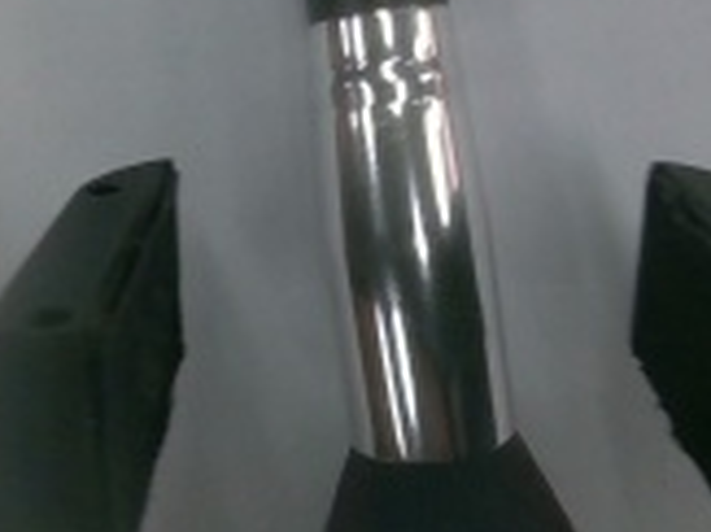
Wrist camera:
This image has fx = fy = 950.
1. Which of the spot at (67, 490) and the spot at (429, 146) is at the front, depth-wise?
I'd say the spot at (67, 490).
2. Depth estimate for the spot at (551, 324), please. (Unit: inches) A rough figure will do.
Estimated at 5 in.
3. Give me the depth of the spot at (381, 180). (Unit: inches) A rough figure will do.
Somewhere near 4 in.
